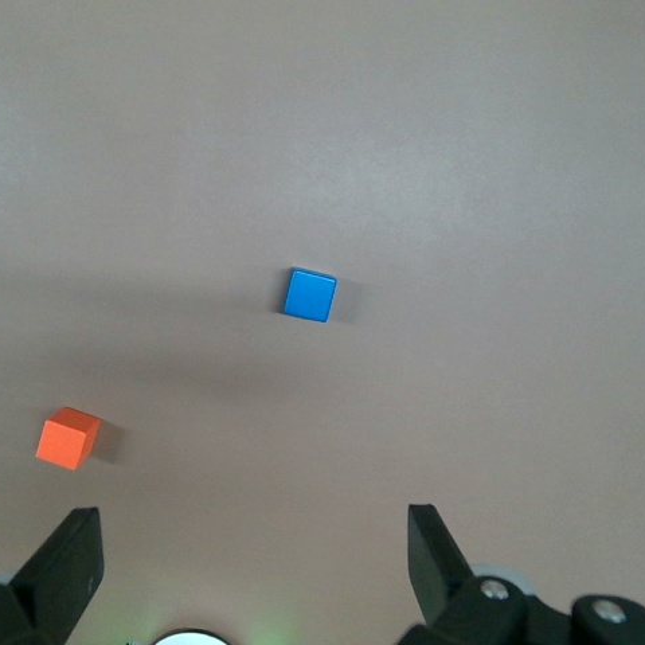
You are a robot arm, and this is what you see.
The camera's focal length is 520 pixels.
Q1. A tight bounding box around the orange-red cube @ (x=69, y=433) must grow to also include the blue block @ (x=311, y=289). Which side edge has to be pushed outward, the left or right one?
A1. right

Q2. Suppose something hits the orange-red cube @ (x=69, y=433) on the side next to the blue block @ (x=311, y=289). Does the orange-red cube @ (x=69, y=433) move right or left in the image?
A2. left

